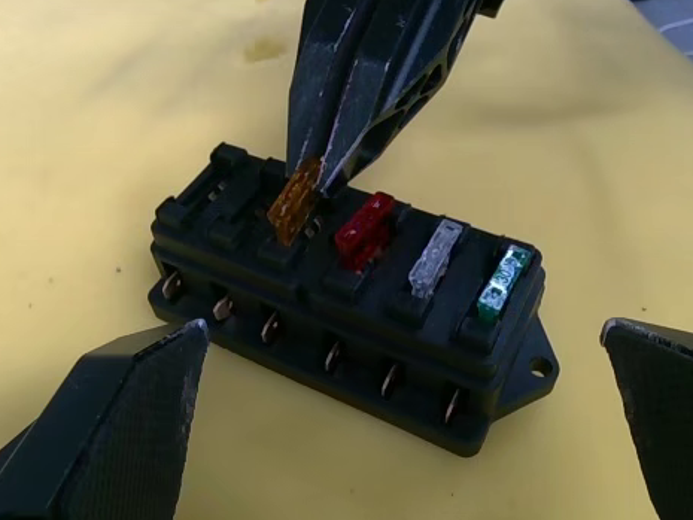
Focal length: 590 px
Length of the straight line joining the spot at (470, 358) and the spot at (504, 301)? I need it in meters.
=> 0.014 meters
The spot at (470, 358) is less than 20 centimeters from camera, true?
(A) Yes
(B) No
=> A
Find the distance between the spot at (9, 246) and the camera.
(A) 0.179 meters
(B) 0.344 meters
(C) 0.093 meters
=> A
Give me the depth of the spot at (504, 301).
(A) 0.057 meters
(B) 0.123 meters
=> B
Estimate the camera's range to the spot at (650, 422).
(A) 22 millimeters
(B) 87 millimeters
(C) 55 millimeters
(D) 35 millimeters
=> B
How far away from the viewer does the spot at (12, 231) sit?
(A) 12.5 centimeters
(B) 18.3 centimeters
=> B
